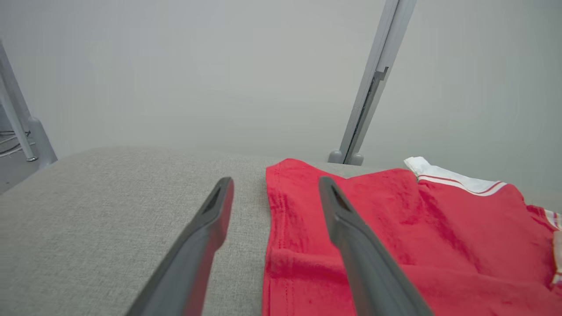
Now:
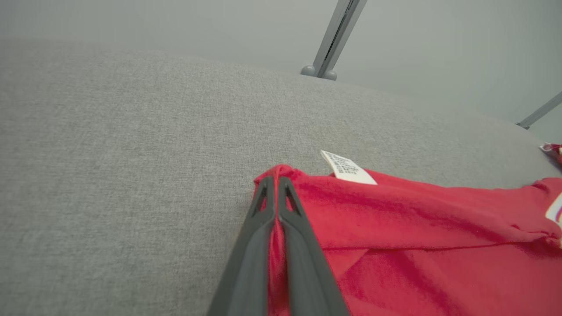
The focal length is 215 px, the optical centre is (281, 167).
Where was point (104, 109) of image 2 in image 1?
[172, 198]
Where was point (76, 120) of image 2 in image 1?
[153, 207]
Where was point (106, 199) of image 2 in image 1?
hidden
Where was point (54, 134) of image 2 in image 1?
[138, 217]
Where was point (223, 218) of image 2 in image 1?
[250, 287]
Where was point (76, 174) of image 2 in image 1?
[149, 247]
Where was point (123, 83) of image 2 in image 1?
[186, 179]
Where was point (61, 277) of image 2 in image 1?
out of view
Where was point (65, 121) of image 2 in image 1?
[146, 207]
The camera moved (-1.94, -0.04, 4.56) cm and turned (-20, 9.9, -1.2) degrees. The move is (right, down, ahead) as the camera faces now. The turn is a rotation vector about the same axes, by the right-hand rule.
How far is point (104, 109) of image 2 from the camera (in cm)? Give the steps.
Match in image 1: (172, 198)
Lens distortion: too large to triangulate
Depth ≈ 17.1 cm
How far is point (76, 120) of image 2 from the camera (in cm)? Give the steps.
Match in image 1: (153, 207)
Lens distortion: too large to triangulate
Depth ≈ 15.6 cm
